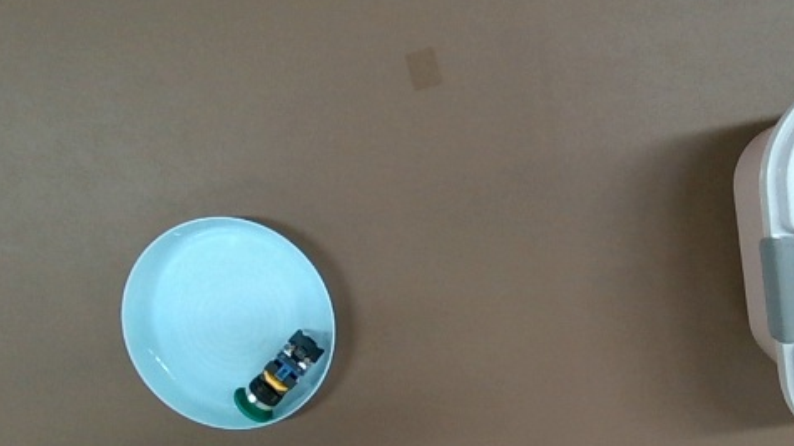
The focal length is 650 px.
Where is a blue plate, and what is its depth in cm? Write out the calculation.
Location: (221, 289)
Edges: (150, 245), (305, 400)
Apparent size = √((305 − 150)² + (400 − 245)²) = 219 px
Real size ≈ 18.7 cm
Depth = focal length × real size ÷ apparent size = 650 × 18.7 ÷ 219 = 55.5 cm
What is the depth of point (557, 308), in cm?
55.2
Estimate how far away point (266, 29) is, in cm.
52.4
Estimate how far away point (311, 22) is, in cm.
52.1
